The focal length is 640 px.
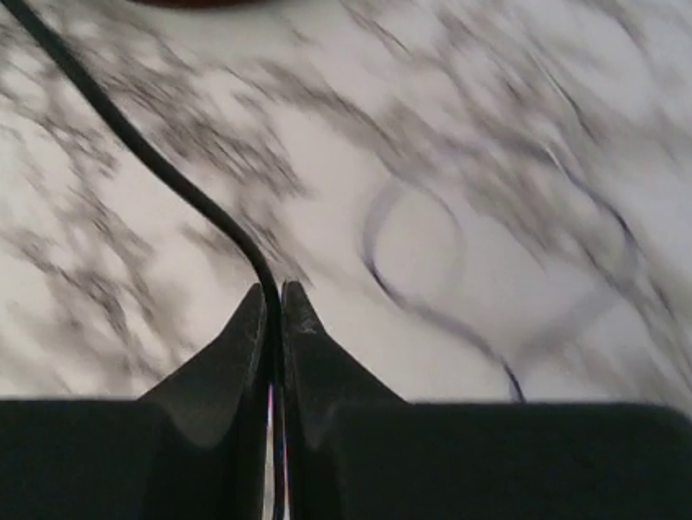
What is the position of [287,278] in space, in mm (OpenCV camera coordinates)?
(-30, 9, 322)

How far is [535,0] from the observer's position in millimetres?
385

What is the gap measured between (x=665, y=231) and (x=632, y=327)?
2.26 inches

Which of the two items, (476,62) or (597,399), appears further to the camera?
(476,62)

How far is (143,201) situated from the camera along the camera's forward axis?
0.324 meters

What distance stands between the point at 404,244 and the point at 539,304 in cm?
7.3

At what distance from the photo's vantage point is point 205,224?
1.065 feet

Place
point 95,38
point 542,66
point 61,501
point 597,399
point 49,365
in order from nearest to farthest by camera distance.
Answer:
1. point 61,501
2. point 49,365
3. point 597,399
4. point 95,38
5. point 542,66

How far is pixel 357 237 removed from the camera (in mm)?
332

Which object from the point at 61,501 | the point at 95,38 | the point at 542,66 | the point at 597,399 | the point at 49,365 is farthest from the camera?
the point at 542,66

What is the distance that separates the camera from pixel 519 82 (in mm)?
367

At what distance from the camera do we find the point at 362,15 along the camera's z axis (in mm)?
369

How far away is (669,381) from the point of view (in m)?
0.328

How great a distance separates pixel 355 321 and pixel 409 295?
0.100ft

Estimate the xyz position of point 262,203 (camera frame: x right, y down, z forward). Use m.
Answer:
(-0.044, -0.029, 0.331)

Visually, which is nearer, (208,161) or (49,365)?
(49,365)

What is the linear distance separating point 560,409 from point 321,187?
1.004ft

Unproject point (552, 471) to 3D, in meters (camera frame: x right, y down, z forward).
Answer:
(0.010, 0.010, 0.033)

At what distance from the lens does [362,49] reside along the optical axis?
14.29 inches

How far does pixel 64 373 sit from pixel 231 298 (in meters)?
0.086

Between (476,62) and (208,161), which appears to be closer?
(208,161)

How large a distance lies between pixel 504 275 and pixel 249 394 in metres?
0.265

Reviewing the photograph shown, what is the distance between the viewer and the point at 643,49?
382mm
